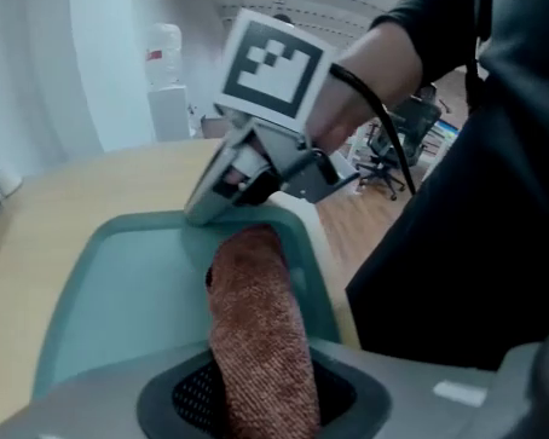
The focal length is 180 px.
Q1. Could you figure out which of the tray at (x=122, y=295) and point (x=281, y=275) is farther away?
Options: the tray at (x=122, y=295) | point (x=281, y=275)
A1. the tray at (x=122, y=295)

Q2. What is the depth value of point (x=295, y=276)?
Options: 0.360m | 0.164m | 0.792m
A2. 0.164m

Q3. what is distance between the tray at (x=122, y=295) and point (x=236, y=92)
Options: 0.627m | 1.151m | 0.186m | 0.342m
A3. 0.186m

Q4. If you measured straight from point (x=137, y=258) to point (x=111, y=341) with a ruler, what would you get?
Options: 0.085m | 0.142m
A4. 0.085m

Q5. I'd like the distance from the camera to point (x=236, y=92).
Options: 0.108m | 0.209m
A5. 0.108m

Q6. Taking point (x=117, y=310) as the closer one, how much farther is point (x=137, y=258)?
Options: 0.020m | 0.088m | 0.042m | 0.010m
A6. 0.042m

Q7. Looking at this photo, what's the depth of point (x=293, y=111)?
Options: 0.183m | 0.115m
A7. 0.115m

